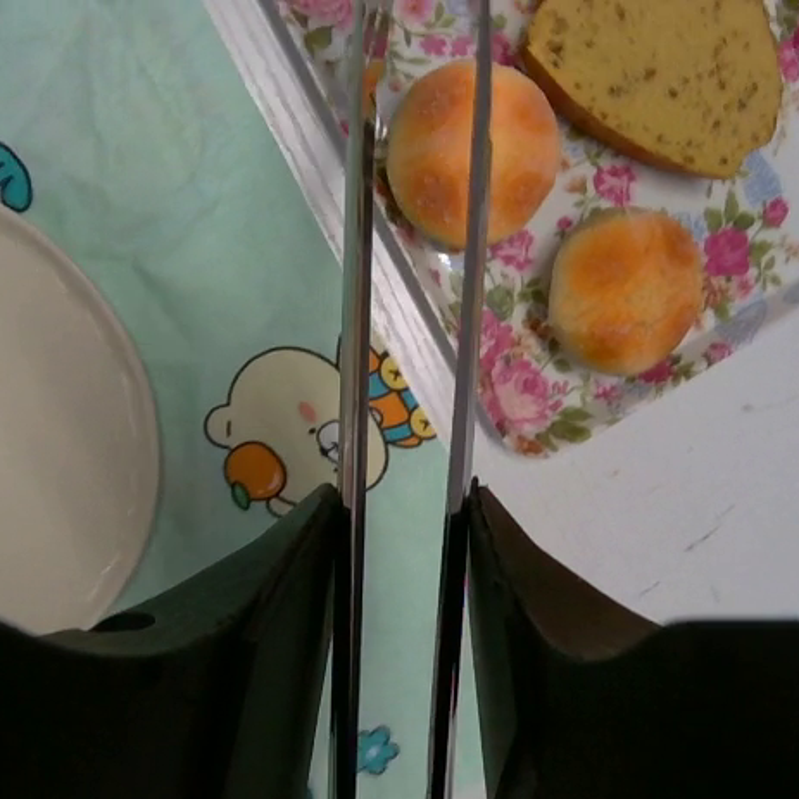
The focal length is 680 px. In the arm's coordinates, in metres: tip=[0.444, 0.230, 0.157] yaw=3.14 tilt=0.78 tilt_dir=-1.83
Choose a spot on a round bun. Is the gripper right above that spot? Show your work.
Round bun: at (629, 276)
Where the gripper would land: (336, 419)
Error right in the picture ≈ 0.109 m
Error up in the picture ≈ 0.058 m
Picture right, in the arm's axes = (cos(yaw), sin(yaw)) = (cos(3.14), sin(3.14)) = (-1.000, 0.002)
Picture up, in the arm's axes = (-sin(yaw), cos(yaw)) = (-0.002, -1.000)
Move = error right · picture right + error up · picture up = 0.109 · (-1.000, 0.002) + 0.058 · (-0.002, -1.000) = (-0.109, -0.058) m
New position = tip + move = (0.444, 0.230) + (-0.109, -0.058) = (0.335, 0.172) m
Length of the move = √((-0.109)² + (-0.058)²) = 0.123 m
Lined up (within 0.02 m)? 0.123 ≥ 0.02, so no
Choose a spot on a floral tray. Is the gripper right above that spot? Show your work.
Floral tray: at (786, 232)
Where the gripper would land: (336, 419)
Error right in the picture ≈ 0.208 m
Error up in the picture ≈ 0.084 m
Picture right, in the arm's axes = (cos(yaw), sin(yaw)) = (cos(3.14), sin(3.14)) = (-1.000, 0.002)
Picture up, in the arm's axes = (-sin(yaw), cos(yaw)) = (-0.002, -1.000)
Move = error right · picture right + error up · picture up = 0.208 · (-1.000, 0.002) + 0.084 · (-0.002, -1.000) = (-0.208, -0.084) m
New position = tip + move = (0.444, 0.230) + (-0.208, -0.084) = (0.236, 0.146) m
Length of the move = √((-0.208)² + (-0.084)²) = 0.224 m
Lined up (within 0.02 m)? 0.224 ≥ 0.02, so no
